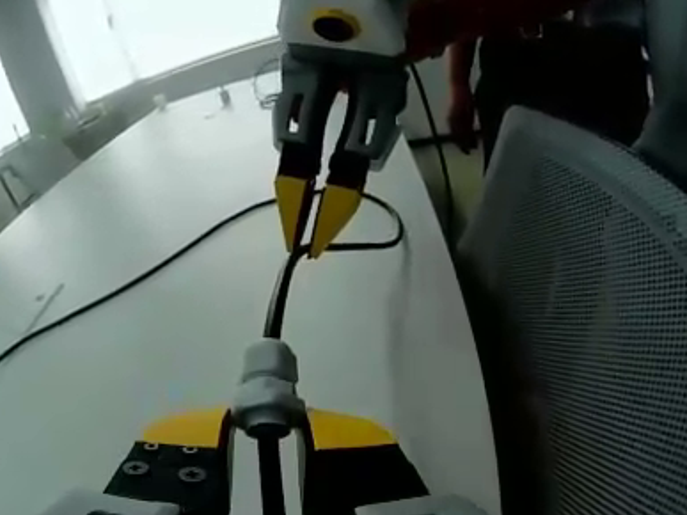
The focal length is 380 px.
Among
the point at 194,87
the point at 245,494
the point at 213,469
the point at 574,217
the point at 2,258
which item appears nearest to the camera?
the point at 213,469

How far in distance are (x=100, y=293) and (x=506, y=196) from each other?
1.711 ft

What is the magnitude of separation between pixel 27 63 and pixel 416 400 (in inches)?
147.68

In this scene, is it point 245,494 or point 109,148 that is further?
point 109,148

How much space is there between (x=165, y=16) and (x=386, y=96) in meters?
2.69

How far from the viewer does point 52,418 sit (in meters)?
0.28

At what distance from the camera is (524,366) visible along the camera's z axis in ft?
0.88

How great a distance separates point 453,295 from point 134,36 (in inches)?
113.64

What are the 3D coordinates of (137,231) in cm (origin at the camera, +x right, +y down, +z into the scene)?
(-35.6, -4.4, 58.5)

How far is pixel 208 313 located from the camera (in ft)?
1.26

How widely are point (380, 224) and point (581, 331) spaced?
0.933 ft

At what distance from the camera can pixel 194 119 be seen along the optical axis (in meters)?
1.25

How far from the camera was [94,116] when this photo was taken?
2.27 metres

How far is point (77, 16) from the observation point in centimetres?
193.9

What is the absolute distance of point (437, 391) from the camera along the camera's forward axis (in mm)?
270

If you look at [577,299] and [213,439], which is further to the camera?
[577,299]

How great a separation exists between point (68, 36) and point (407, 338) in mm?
3342

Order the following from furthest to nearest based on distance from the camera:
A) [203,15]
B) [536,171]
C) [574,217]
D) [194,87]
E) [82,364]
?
1. [194,87]
2. [203,15]
3. [82,364]
4. [536,171]
5. [574,217]

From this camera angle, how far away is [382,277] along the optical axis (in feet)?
1.26

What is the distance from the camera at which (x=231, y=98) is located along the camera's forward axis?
1.41m

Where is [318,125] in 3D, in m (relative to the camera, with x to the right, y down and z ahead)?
(-0.014, -0.085, 0.233)

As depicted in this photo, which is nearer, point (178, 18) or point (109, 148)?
point (109, 148)

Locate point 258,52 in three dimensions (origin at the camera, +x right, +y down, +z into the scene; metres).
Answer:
(-0.512, -1.358, 2.182)
